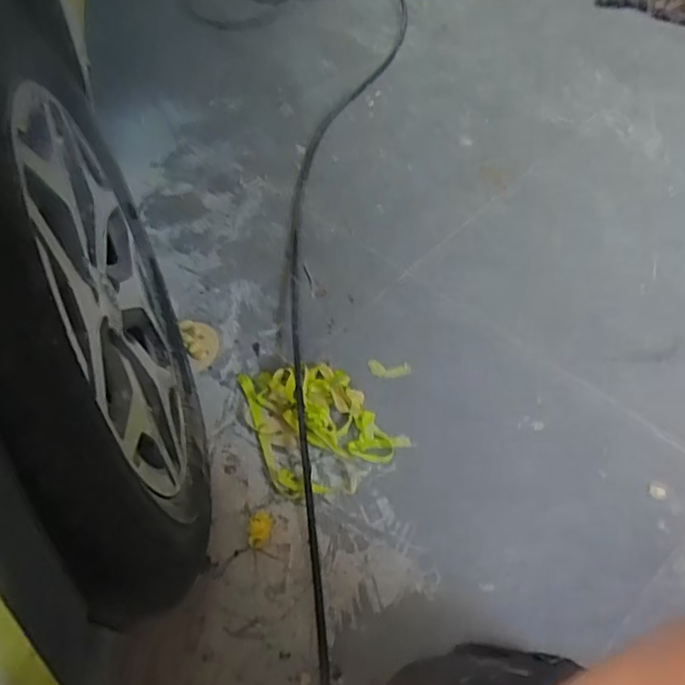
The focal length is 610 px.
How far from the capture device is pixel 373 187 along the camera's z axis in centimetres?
128.0

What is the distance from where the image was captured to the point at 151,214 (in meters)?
1.38

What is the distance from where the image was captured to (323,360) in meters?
1.00

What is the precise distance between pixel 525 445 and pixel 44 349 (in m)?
0.69

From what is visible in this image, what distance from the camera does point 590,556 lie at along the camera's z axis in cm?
78.3

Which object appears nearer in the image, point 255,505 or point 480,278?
point 255,505

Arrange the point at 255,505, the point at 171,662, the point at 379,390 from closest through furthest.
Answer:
the point at 171,662 → the point at 255,505 → the point at 379,390

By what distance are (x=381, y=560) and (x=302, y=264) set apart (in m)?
0.62

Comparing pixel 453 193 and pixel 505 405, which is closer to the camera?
pixel 505 405

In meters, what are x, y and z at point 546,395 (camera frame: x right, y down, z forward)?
(0.318, 0.083, 0.945)

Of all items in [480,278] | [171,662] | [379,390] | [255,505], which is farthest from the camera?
[480,278]

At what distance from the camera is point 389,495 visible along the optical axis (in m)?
0.86

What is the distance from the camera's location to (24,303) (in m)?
0.40

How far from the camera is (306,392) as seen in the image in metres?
0.96

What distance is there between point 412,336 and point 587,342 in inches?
11.17

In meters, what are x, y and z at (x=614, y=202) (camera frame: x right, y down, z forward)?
(0.495, -0.255, 1.104)

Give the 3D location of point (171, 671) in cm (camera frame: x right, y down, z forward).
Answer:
(-20.4, 39.2, 72.6)

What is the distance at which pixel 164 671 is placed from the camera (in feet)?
2.38

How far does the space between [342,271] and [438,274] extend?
7.45 inches

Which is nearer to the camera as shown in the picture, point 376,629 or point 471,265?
point 376,629

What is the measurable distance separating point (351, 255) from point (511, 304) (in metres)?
0.34

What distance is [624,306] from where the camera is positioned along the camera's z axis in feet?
3.29

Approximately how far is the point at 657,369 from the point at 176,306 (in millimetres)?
817
